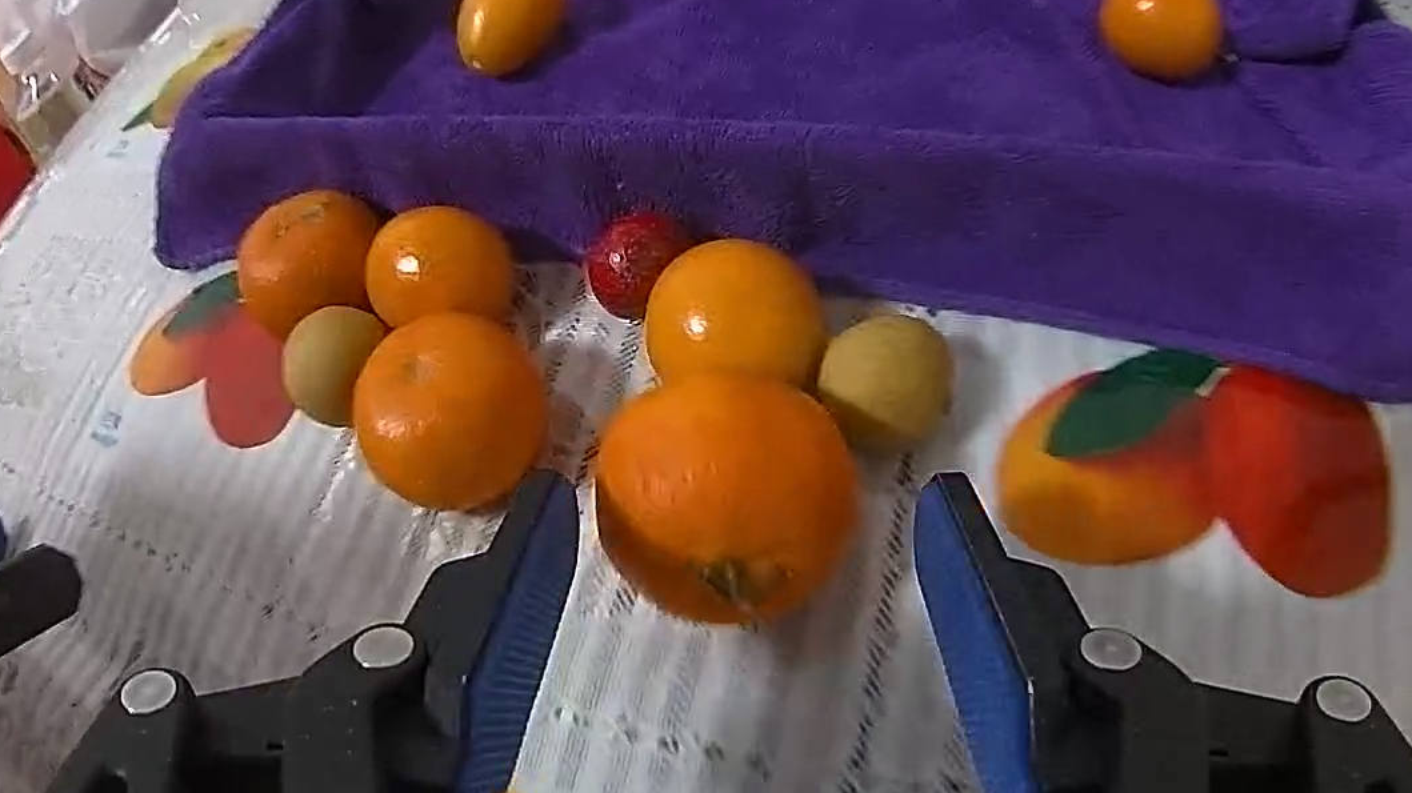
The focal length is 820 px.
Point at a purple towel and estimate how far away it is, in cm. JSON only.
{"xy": [830, 39], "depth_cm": 22.4}
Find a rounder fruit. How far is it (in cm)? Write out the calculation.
Position in the image: (726, 479)
Endpoints: (595, 498), (858, 498)
Size in the image = 858 - 595 = 263 px
Real size: about 3.8 cm
Distance = focal length * real size / size in the image = 820 * 3.8 / 263 = 11.8 cm
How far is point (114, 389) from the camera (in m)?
0.196
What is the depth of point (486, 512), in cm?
15.6
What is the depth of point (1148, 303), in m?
0.148
